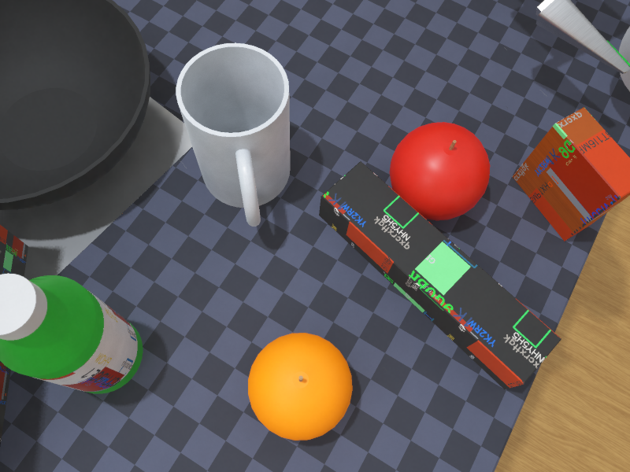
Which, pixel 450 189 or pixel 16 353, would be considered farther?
pixel 450 189

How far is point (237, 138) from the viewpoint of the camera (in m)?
0.34

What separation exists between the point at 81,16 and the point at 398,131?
282 mm

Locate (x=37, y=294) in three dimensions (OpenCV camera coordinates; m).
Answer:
(-0.134, 0.028, 0.266)

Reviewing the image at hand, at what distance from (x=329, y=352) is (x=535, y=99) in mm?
306

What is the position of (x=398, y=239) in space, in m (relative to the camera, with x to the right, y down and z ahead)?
(0.060, 0.003, 0.399)

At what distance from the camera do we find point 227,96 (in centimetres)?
41.8

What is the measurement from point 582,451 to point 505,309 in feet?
3.15

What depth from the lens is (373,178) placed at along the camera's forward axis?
416 millimetres

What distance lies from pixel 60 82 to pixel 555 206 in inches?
16.72

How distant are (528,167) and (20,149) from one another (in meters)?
0.41

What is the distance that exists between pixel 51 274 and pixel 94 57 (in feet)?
0.62

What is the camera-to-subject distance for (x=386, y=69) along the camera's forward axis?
1.637 ft

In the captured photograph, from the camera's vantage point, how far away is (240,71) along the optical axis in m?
0.39

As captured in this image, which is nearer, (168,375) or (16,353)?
(16,353)

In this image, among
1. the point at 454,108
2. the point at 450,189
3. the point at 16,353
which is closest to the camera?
the point at 16,353

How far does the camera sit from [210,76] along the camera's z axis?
38.8 centimetres

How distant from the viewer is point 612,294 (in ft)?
4.17

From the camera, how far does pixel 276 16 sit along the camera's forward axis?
516 mm

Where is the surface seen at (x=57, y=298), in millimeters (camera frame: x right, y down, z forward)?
(-134, 33, 287)

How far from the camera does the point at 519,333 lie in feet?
1.24

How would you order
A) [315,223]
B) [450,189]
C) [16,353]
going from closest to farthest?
[16,353], [450,189], [315,223]
